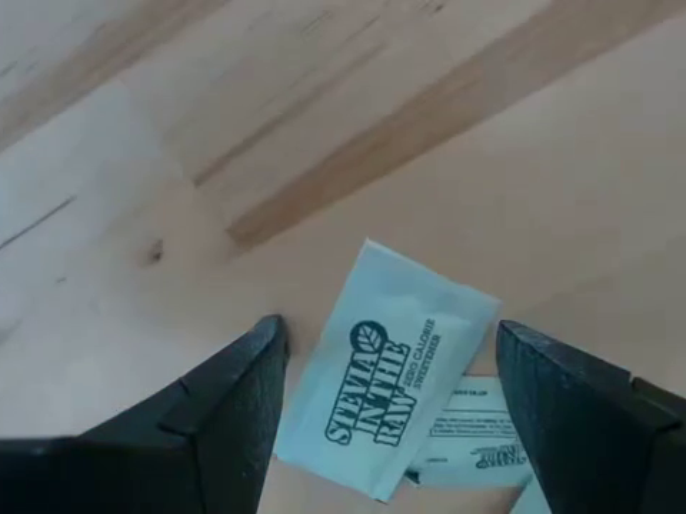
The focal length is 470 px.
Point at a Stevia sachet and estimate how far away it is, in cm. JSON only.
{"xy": [386, 367], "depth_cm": 11.2}
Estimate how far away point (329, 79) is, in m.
0.091
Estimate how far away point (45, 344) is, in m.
0.110
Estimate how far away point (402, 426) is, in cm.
11.8
